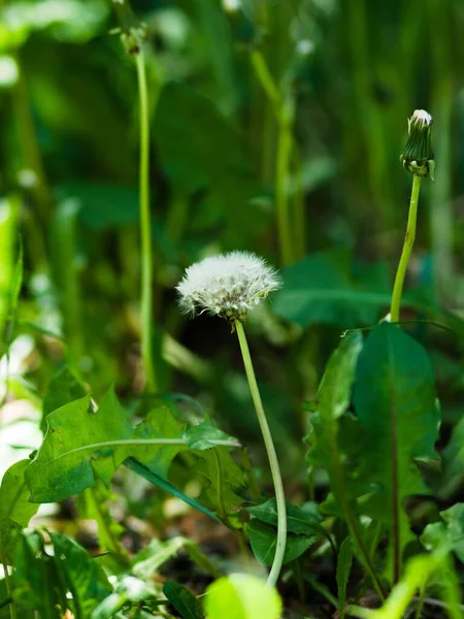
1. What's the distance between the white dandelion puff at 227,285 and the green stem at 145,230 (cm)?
13.8 cm
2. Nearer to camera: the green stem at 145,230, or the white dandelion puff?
the white dandelion puff
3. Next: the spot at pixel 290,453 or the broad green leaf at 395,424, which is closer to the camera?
the broad green leaf at 395,424
